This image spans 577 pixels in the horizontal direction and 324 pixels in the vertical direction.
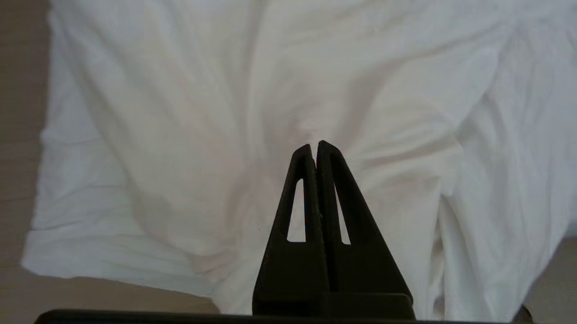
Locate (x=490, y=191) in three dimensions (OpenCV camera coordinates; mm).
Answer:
(181, 23, 263)

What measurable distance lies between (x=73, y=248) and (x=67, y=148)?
11.9 cm

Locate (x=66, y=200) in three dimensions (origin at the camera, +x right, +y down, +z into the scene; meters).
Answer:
(-0.257, 0.040, 0.333)

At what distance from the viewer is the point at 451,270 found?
0.261m

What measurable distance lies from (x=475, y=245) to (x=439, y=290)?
0.165ft

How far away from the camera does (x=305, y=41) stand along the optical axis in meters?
0.278

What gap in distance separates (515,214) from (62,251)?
471mm

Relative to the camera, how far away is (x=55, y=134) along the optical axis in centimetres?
36.1

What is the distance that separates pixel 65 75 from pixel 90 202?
18.5 cm

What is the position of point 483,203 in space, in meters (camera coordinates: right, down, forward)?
(0.174, 0.033, 0.262)

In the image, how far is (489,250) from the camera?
0.255m

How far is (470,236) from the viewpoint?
258 millimetres

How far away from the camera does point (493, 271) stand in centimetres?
25.1

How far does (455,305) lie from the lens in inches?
9.94

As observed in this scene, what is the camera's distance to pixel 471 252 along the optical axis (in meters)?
0.257

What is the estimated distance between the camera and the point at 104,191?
331 mm

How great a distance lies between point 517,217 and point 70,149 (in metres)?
0.483

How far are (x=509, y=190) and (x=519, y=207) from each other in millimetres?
18
